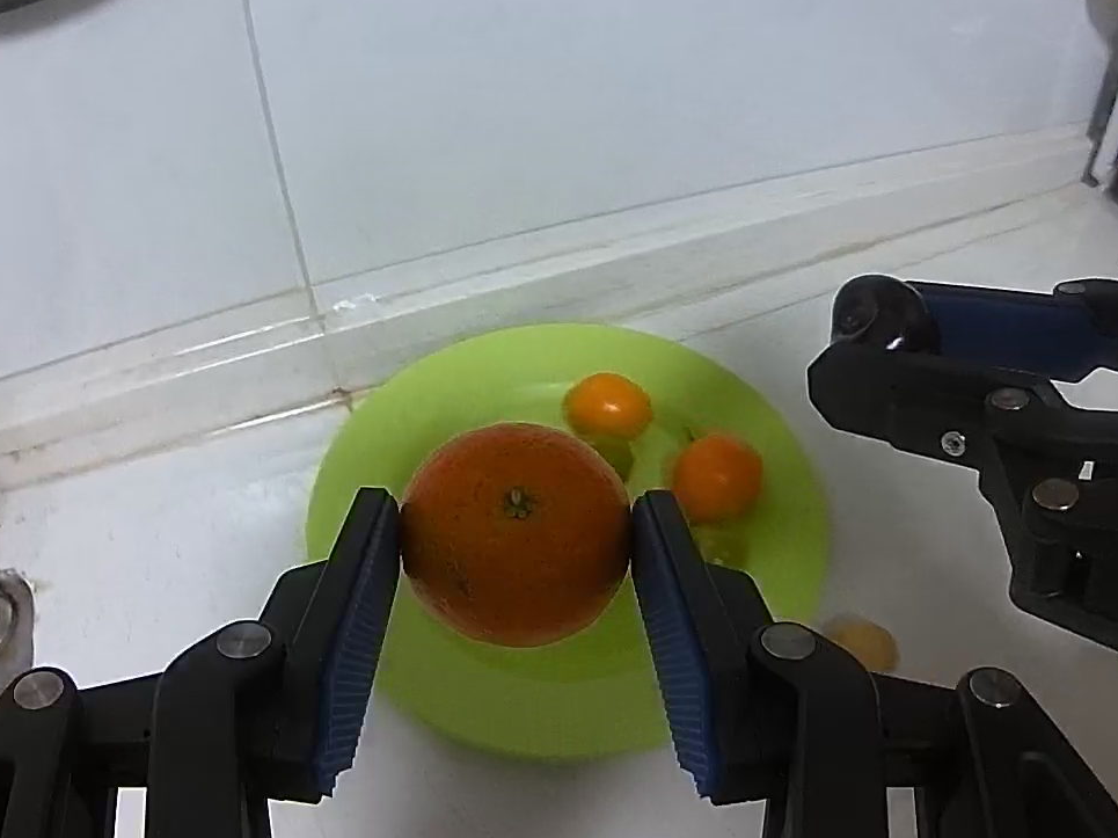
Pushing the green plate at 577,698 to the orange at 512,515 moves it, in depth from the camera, closer
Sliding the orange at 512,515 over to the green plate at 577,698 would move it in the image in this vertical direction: down.
